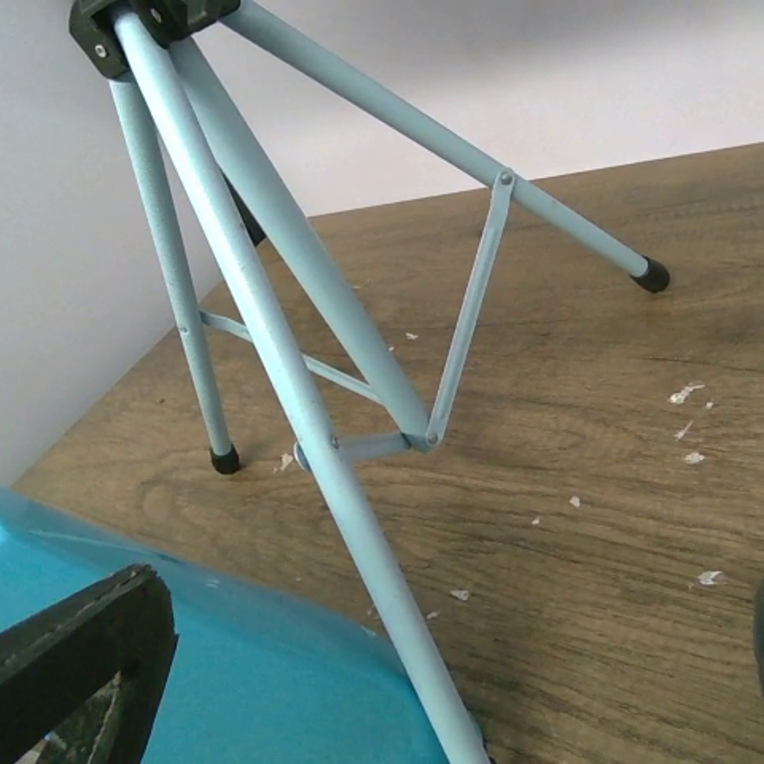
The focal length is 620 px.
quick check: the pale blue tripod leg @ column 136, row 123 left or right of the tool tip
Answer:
Left, that's it.
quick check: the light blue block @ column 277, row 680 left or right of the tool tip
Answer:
Left, that's it.
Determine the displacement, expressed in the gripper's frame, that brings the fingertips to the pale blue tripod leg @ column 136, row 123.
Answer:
Move the gripper 136 millimetres left, 61 millimetres up and 203 millimetres forward.
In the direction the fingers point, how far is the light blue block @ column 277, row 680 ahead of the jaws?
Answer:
60 millimetres forward.
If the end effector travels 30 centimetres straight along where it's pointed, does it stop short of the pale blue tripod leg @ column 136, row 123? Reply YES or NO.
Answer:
NO.
